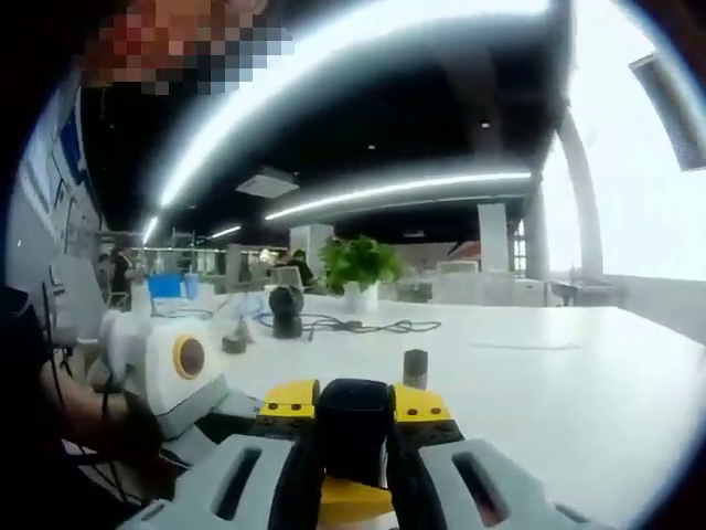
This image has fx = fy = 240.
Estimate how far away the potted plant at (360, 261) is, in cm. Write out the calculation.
Real size ~ 26.2 cm
Edge pixels: (338, 292), (376, 241)
Apparent size = sqrt((376 - 338)**2 + (292 - 241)**2) = 64 px
Depth = focal length * real size / apparent size = 240 * 26.2 / 64 = 98.2 cm
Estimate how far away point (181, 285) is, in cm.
107.7
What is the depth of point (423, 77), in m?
1.596
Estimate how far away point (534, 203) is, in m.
3.611
